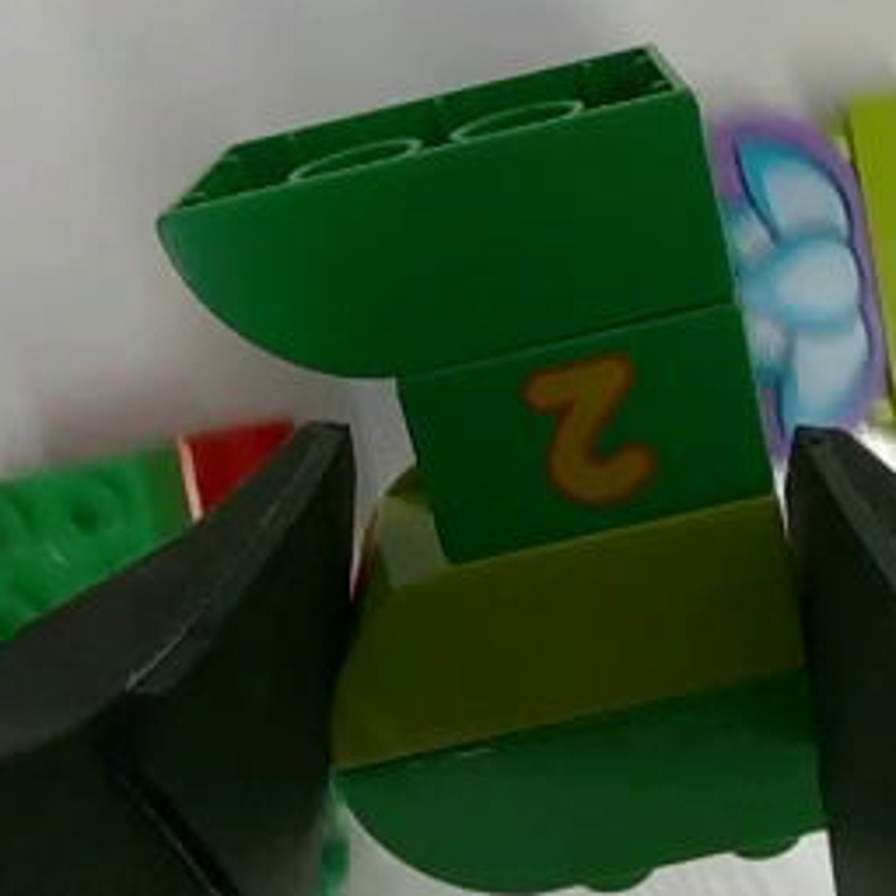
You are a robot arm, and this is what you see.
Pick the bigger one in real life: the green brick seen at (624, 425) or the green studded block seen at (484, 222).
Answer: green studded block
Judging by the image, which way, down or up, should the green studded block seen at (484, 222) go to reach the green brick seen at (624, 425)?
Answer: down
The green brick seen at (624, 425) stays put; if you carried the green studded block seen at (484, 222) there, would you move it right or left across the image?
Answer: right
